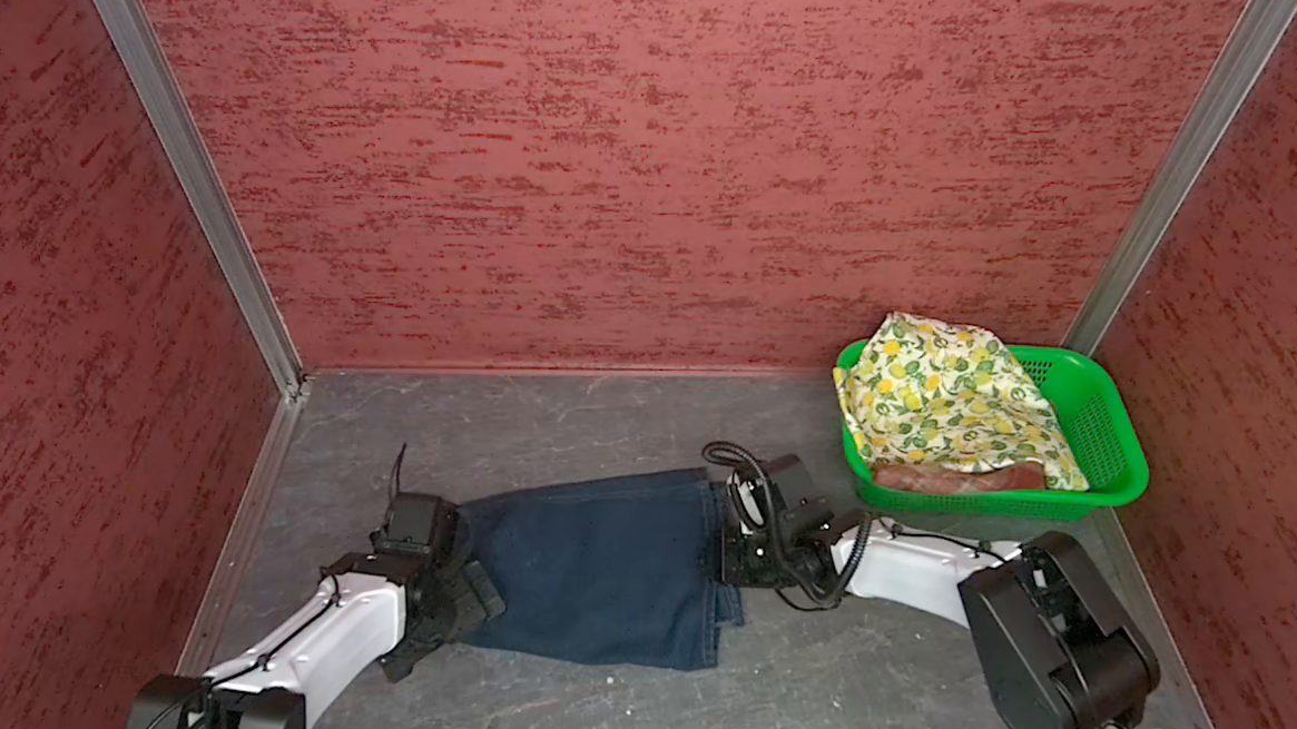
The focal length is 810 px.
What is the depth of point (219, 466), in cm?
108.0
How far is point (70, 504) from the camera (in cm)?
79.3
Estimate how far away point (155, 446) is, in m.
0.94
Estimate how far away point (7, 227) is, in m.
0.71
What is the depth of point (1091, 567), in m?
0.56
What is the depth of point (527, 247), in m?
1.09
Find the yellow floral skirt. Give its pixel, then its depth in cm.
(929, 395), 114.8 cm
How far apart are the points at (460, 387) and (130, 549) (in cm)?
48.8
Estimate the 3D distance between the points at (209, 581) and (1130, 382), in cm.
127.1
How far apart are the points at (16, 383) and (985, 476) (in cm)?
101.2
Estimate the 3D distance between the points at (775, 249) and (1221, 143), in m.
0.53
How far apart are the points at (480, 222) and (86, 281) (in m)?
0.45
